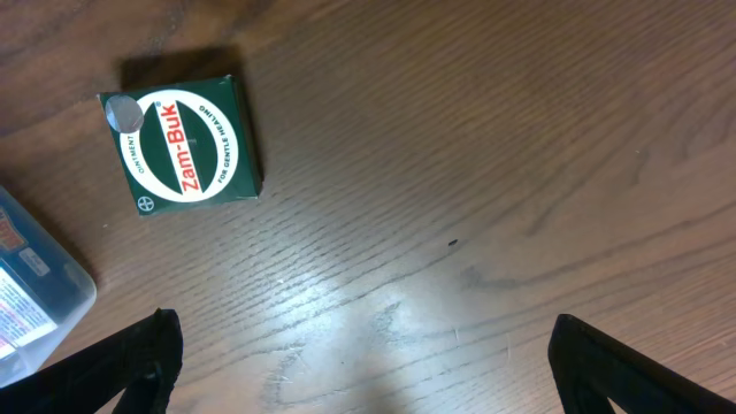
Which direction, right or left, gets the container at <47, 285> over to the small box at <179, 125>? Answer: Right.
Is the 3cm finger gap too small to fit the small box at <179, 125>? (Y/N) Answer: Y.
The small box at <179, 125> doesn't move. Which direction in the frame, up or down, does the container at <47, 285> have to travel to reach it? Answer: Up.
